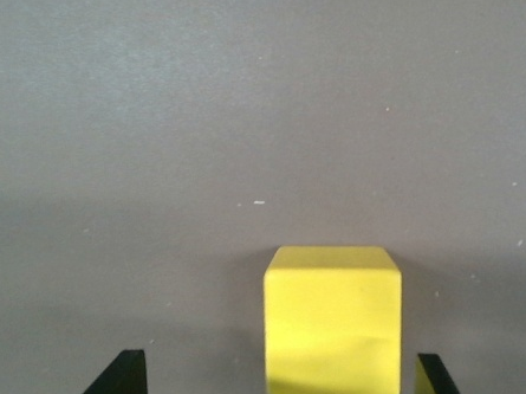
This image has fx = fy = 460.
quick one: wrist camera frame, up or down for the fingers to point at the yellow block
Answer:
up
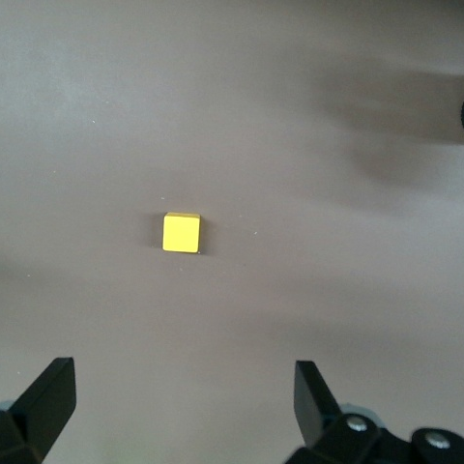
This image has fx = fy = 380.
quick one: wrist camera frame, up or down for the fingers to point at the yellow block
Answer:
up
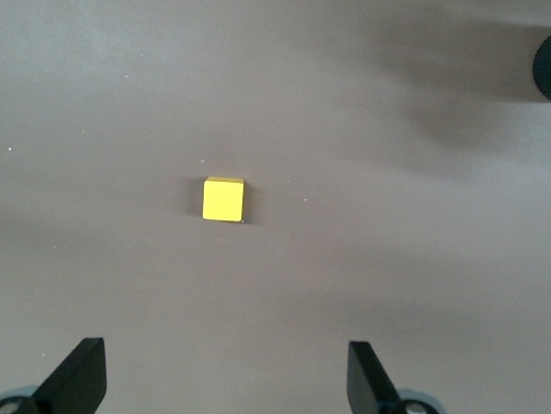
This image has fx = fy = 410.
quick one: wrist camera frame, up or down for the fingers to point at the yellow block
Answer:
up
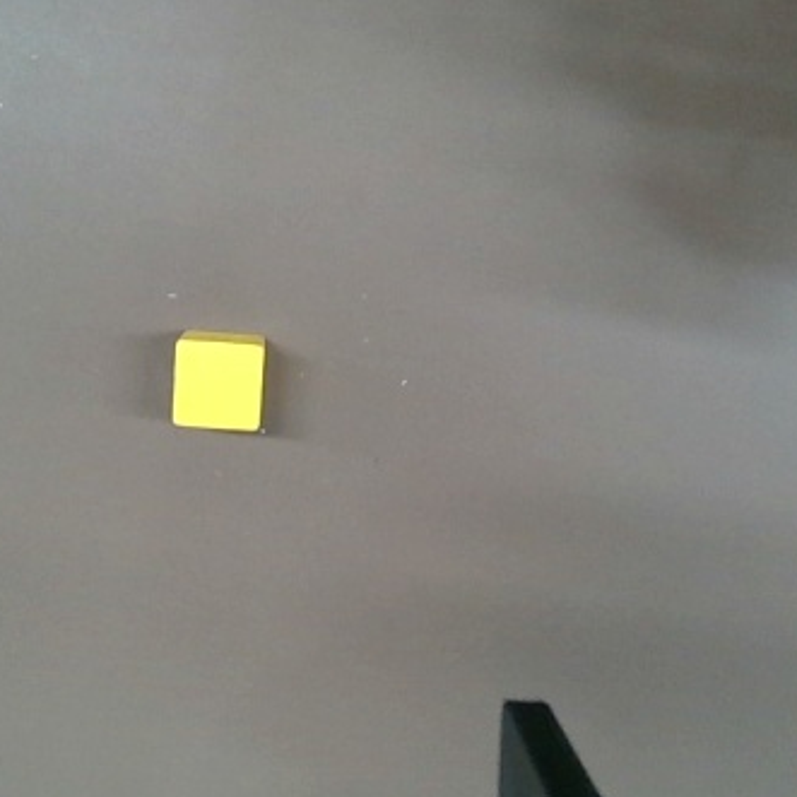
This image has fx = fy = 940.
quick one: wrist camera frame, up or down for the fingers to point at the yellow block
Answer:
up
